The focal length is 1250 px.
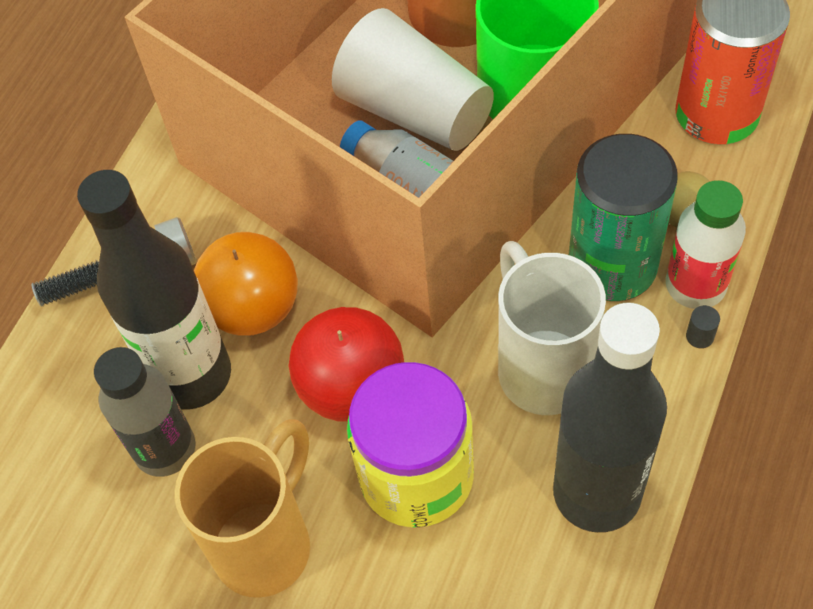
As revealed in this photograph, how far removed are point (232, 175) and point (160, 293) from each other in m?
0.196

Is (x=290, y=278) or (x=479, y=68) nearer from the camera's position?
(x=290, y=278)

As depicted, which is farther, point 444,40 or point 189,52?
point 444,40

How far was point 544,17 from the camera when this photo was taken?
3.274ft

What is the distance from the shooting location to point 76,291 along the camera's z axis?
92.6 cm

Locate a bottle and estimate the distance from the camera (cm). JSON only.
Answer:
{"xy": [707, 246], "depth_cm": 83.6}

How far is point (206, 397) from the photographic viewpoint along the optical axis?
88.4 cm

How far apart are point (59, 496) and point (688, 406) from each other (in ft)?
1.447

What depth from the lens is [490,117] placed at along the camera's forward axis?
0.998 metres

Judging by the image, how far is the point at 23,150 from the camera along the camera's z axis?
2024mm

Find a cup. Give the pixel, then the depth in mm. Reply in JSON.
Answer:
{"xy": [410, 81], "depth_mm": 935}

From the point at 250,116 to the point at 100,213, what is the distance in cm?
16.8

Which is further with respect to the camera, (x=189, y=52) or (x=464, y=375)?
(x=464, y=375)

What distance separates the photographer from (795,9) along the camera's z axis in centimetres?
103.7

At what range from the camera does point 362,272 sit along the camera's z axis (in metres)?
0.904

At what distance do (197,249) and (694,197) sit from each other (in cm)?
37.5

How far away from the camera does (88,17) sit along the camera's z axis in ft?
7.080

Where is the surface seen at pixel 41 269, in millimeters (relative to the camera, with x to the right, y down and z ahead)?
(-559, -54, 1909)

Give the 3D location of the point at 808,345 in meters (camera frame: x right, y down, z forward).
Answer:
(0.570, 0.058, 1.766)
